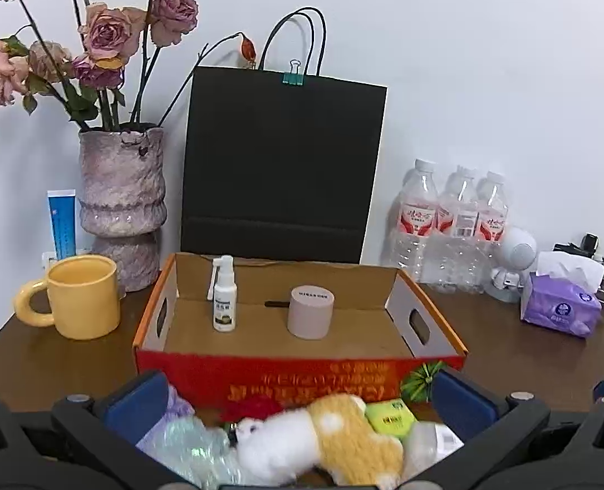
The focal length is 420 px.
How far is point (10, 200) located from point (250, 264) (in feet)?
1.539

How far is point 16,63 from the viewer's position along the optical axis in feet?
1.133

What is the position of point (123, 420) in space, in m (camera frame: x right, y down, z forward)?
(-0.050, 0.048, 0.100)

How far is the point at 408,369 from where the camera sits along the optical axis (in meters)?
0.385

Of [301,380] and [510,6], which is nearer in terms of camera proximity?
[301,380]

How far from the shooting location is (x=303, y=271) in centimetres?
57.9

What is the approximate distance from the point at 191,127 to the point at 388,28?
350 millimetres

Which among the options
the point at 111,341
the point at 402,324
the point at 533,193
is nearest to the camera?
the point at 111,341

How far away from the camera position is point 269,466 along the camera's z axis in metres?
0.279

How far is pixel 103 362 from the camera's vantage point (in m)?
0.421

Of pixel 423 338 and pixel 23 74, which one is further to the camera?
pixel 423 338

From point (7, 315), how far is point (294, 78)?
70.6 centimetres

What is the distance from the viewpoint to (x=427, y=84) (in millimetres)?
627

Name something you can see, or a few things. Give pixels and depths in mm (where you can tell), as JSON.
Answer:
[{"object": "green packet", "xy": [390, 417], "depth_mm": 367}, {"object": "clear plastic bag", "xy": [188, 448]}, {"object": "bench", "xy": [26, 370], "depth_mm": 379}, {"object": "yellow mug", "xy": [82, 297], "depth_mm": 436}, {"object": "black bag", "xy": [285, 169], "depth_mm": 537}, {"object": "round pink tub", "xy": [309, 311], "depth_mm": 504}]

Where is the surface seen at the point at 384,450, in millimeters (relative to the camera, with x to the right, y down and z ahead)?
(64, 158, 288)

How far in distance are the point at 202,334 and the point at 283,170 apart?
23.4cm

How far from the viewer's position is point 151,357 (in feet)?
1.127

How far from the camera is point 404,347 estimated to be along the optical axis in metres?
0.526
